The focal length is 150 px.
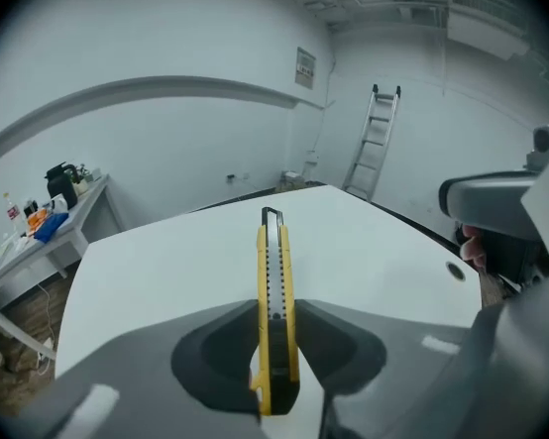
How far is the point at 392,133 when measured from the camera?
60.13 inches

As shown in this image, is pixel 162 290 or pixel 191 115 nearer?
pixel 162 290

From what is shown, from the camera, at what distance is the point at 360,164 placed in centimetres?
193.1

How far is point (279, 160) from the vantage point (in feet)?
6.835

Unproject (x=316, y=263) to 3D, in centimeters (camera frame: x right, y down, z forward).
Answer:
(7.0, 7.3, 23.8)

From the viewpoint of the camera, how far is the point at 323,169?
241.9 cm

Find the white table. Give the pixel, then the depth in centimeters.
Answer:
(153, 268), 21.6 centimeters

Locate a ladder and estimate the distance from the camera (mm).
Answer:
(377,139), 1713 mm

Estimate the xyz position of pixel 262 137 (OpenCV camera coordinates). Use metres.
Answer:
(-0.153, -1.031, 1.740)

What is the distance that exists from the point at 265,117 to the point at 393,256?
6.376ft

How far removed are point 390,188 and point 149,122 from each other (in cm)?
283.3

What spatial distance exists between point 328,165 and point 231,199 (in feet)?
5.397

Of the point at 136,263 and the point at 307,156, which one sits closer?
the point at 136,263

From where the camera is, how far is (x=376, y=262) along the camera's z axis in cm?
23.6

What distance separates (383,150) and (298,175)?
1212mm

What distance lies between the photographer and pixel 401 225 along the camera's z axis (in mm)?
351

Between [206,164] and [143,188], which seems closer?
[143,188]

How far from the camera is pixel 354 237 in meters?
0.299

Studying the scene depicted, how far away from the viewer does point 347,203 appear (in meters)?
0.445
